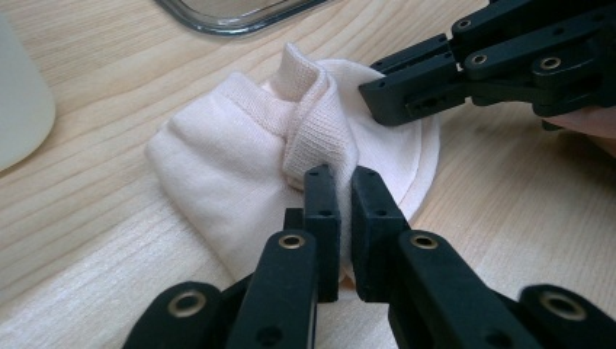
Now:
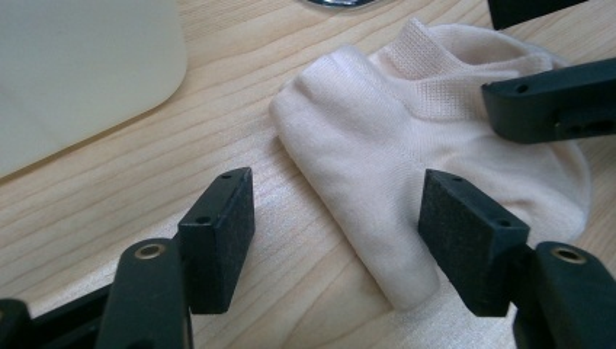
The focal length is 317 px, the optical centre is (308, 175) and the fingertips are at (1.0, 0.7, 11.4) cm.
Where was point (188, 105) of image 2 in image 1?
[61, 155]
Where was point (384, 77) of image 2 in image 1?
[267, 108]
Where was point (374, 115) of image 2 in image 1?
[251, 155]
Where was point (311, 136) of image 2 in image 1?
[189, 179]
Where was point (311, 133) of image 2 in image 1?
[189, 175]
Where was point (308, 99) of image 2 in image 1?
[183, 142]
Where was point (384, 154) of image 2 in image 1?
[264, 192]
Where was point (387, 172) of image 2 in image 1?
[267, 208]
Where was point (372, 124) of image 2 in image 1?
[250, 163]
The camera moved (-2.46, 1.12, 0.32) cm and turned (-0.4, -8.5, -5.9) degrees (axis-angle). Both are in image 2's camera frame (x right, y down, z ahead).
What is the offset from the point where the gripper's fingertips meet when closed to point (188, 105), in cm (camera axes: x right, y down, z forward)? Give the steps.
Same point in image 1: (61, 155)
Lens distortion: small
Without the rotation = (61, 155) rotated by (0.4, 8.5, 5.9) degrees = (132, 134)
Disparity in x = 132 - 188 = -56 px
Pixels from centre = 132 - 308 = -176 px
Depth = (focal length · move right - pixels from centre · move ahead) / disparity = (317 · (-2.46) - (-176) · 0.32) / (-56) = (-779.82 - (-56.32)) / (-56) = -723.5 / (-56) = 12.9 cm
Right of the camera = (x - centre x) · depth / focal length = (188 - 308) · 12.9 / 317 = -4.9 cm
Down from the camera = (y - centre y) · depth / focal length = (105 - 175) · 12.9 / 317 = -2.8 cm
From the fingertips = (right, down, depth) - fingertips = (-4.9, -2.8, 12.9) - (1.0, 0.7, 11.4) = (-5.9, -3.5, 1.5) cm
Between the fingers? no
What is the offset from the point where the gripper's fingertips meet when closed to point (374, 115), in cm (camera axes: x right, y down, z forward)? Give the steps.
Same point in image 1: (251, 155)
Lens distortion: small
Without the rotation = (251, 155) rotated by (0.4, 8.5, 5.9) degrees = (301, 150)
Disparity in x = 301 - 374 = -73 px
Pixels from centre = 301 - 308 = -7 px
Depth = (focal length · move right - pixels from centre · move ahead) / disparity = (317 · (-2.46) - (-7) · 0.32) / (-73) = (-779.82 - (-2.24)) / (-73) = -777.58 / (-73) = 10.7 cm
Right of the camera = (x - centre x) · depth / focal length = (374 - 308) · 10.7 / 317 = 2.2 cm
Down from the camera = (y - centre y) · depth / focal length = (115 - 175) · 10.7 / 317 = -2.0 cm
From the fingertips = (right, down, depth) - fingertips = (2.2, -2.0, 10.7) - (1.0, 0.7, 11.4) = (1.2, -2.7, -0.7) cm
Between the fingers? no
